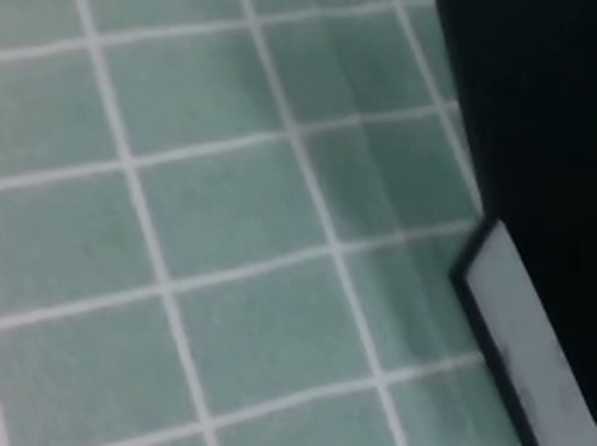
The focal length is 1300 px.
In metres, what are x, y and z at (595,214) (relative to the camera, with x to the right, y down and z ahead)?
(0.077, -0.002, 0.336)

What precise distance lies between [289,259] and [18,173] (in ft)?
0.246

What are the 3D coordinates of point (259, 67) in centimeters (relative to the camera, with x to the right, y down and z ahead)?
(-1.1, -4.5, 38.6)

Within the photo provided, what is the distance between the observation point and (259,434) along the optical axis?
1.080ft

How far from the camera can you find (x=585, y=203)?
13.23 inches

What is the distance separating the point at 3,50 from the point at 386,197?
11.4cm

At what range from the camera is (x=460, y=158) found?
15.05 inches

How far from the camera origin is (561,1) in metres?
0.343

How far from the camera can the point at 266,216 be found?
361 mm

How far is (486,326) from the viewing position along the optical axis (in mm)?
351

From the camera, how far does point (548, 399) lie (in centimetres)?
32.7

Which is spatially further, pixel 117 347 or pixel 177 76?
pixel 177 76

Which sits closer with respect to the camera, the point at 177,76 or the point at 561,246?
the point at 561,246

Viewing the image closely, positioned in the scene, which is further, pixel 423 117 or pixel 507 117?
pixel 423 117

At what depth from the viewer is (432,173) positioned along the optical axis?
1.238 ft

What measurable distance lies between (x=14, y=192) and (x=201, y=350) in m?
0.065

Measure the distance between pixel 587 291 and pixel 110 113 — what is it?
0.461 ft

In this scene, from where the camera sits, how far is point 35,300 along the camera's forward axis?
1.110 ft

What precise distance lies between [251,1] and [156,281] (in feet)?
0.326

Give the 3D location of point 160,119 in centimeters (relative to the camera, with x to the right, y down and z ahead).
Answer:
(-3.8, -2.9, 37.1)

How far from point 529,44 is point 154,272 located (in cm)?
11.5
